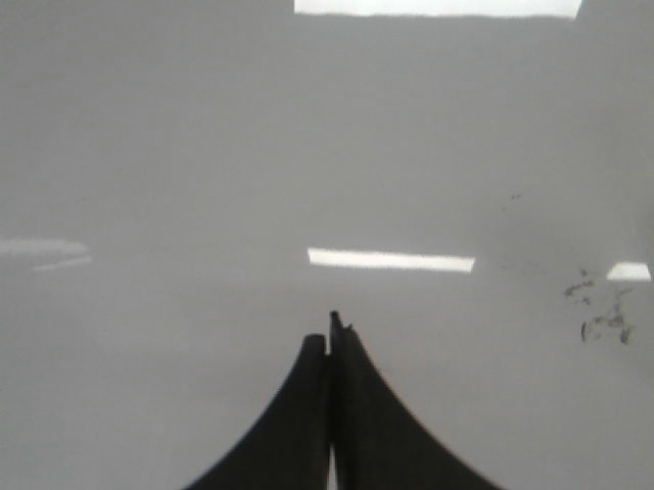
Estimate how far from the lens point [179, 377] is. Use a full sentence.
The image puts point [179, 377] at a depth of 16.1 inches.
Would point [274, 88] be more than 10 inches from the camera in this shot?
Yes
Estimate how far from the lens point [113, 350] is. Use a full sentence.
The image puts point [113, 350] at a depth of 16.4 inches.
How far into the scene is point [1, 309], counting from the camera? Use a full sentence.
Measured from the camera, point [1, 309] is 16.8 inches away.
